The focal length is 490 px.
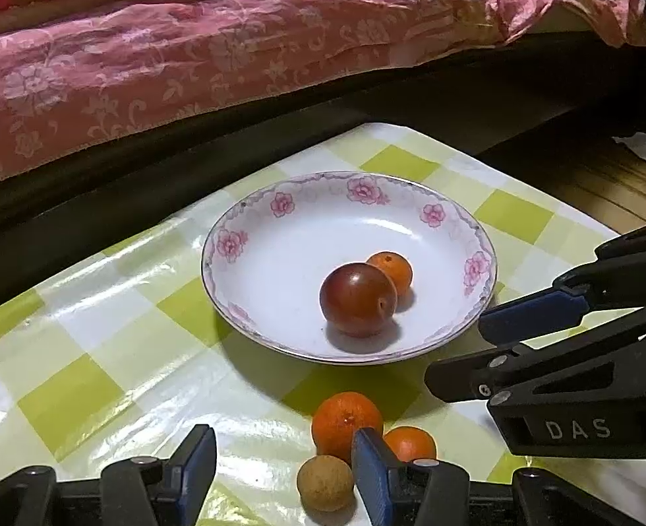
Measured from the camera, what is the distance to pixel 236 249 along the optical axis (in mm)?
320

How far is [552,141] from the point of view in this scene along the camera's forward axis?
1.14m

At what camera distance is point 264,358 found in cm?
27.3

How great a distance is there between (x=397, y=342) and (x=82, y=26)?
314 mm

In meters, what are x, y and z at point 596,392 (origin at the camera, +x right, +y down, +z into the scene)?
(0.066, 0.029, 0.101)

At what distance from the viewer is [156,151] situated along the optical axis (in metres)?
0.36

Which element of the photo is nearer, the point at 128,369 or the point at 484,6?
the point at 128,369

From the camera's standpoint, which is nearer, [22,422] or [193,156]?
[22,422]

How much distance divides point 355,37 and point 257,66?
117 millimetres

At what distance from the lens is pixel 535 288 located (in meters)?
0.32

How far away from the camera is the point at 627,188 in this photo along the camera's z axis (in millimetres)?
985

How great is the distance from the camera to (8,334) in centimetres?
27.2

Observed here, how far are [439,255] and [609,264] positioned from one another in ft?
0.53

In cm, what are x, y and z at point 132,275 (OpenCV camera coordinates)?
(-13.1, 0.7, 32.1)

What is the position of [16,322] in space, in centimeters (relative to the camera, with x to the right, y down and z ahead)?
(-20.3, 3.5, 27.9)

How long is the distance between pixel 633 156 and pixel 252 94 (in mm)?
1185

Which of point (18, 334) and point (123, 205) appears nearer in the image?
point (18, 334)

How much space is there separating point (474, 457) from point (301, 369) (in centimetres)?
10.6

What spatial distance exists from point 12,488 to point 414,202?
1.042ft

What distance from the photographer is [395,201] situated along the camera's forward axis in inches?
14.03

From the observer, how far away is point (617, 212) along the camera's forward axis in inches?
35.43

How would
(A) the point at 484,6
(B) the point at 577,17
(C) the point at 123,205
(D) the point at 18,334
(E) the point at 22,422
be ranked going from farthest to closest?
(B) the point at 577,17, (A) the point at 484,6, (C) the point at 123,205, (D) the point at 18,334, (E) the point at 22,422

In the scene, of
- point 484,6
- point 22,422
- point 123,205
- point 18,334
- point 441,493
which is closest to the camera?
point 441,493
